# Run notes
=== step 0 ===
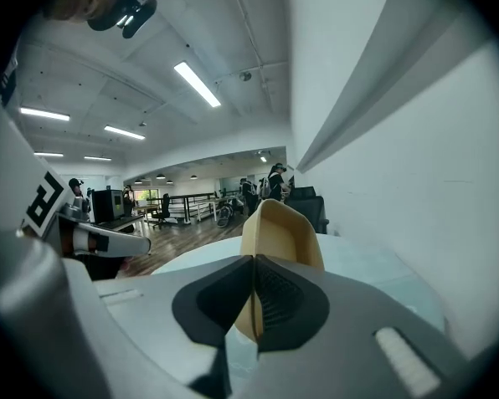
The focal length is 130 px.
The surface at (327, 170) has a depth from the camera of 1.17 metres.
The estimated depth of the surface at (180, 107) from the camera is 2.67 metres.
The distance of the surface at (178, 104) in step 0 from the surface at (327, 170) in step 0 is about 3.66 metres.
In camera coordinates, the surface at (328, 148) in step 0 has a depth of 1.06 metres.
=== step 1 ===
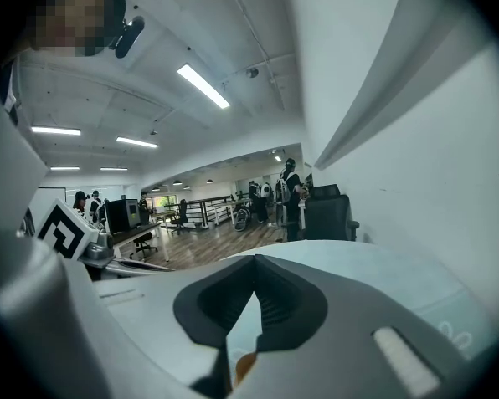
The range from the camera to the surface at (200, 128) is 3.80 metres.
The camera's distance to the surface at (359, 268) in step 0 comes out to 0.34 metres.
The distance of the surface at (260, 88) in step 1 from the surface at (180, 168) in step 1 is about 3.74 metres.
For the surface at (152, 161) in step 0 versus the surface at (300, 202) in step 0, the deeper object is the surface at (152, 161) in step 0.
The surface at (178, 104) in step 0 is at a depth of 2.53 metres.
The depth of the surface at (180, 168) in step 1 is 4.34 metres.
